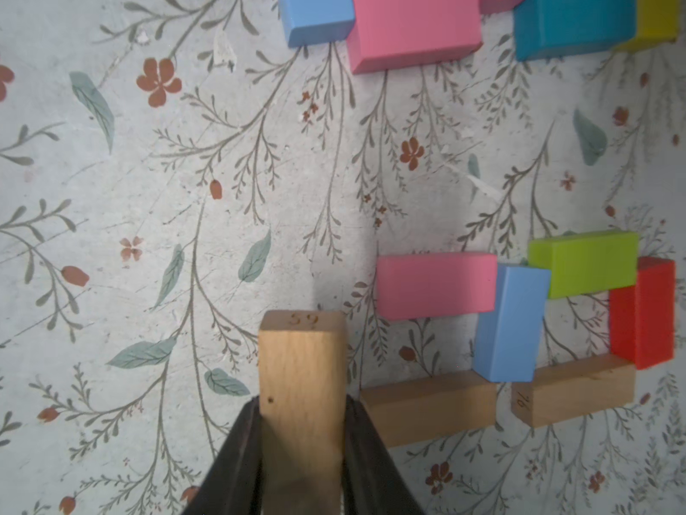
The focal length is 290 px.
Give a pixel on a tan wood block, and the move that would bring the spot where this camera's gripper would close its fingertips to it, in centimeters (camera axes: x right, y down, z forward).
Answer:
[302,357], offset (0.0, -2.3, -1.6)

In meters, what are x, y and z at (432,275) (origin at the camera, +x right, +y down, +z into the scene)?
(0.043, 0.008, 0.151)

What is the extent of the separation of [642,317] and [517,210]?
0.10m

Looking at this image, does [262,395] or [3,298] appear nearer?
[262,395]

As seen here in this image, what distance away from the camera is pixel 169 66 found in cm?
11.5

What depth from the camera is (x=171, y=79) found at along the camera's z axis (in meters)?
0.12

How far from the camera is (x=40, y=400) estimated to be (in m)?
0.12

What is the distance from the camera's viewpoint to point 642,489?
0.802ft

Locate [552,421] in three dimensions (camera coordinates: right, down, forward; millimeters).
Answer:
(121, 90, 189)

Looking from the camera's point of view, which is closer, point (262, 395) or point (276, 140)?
point (262, 395)

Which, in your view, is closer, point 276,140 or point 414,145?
point 276,140

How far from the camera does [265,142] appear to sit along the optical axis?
13.2cm

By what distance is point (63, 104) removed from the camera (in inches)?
4.11

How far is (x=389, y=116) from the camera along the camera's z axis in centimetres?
14.9

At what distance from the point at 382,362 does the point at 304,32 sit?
15.6 centimetres

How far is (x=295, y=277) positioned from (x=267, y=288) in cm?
1.5

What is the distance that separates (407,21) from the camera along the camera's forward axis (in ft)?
0.43

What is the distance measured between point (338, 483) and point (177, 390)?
0.09 m
